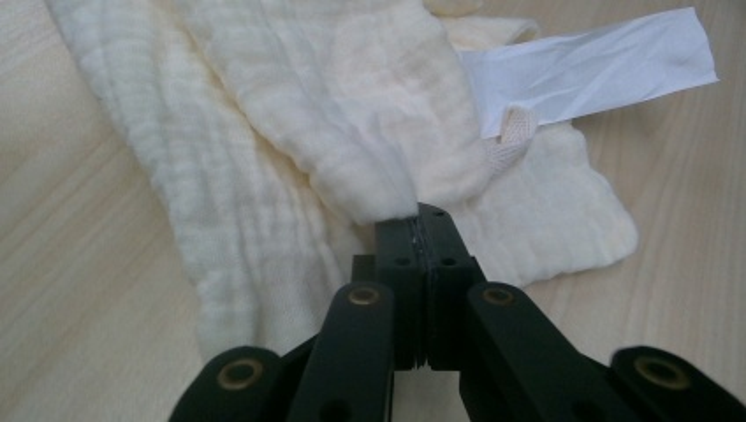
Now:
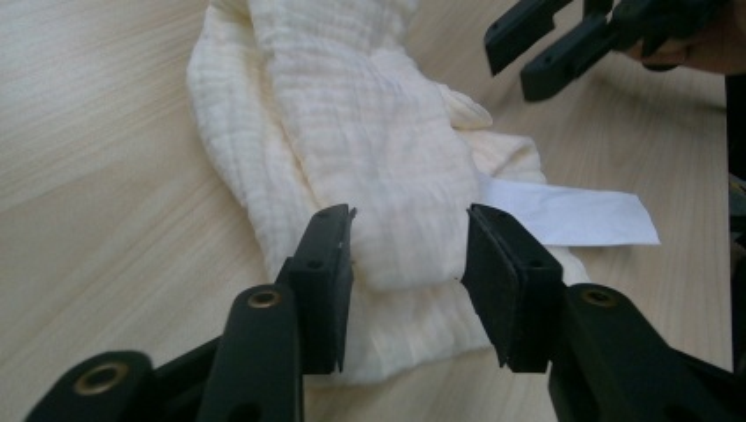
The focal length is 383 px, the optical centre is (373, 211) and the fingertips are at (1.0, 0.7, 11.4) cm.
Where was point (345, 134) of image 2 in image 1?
[278, 35]
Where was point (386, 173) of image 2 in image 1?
[337, 88]
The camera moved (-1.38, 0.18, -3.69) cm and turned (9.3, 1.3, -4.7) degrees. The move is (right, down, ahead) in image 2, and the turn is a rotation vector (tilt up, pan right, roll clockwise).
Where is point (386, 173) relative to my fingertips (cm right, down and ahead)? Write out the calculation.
In image 1: (337, 88)
Lens distortion: small
Corrected for the turn = (337, 88) rotated by (-9.3, -1.3, 4.7) degrees = (337, 151)
Parallax in x = 337 - 386 = -49 px
Pixels from centre = 337 - 373 = -36 px
Depth = (focal length * move right - pixels from centre * move ahead) / parallax = (383 * (-1.38) - (-36) * (-3.69)) / (-49) = (-528.54 - 132.84) / (-49) = -661.38 / (-49) = 13.5 cm
Right of the camera = (x - centre x) * depth / focal length = (386 - 373) * 13.5 / 383 = 0.5 cm
Down from the camera = (y - centre y) * depth / focal length = (173 - 211) * 13.5 / 383 = -1.3 cm
From the fingertips = (right, down, depth) - fingertips = (0.5, -1.3, 13.5) - (1.0, 0.7, 11.4) = (-0.5, -2.0, 2.1) cm
Would the fingertips close on that exact spot? no
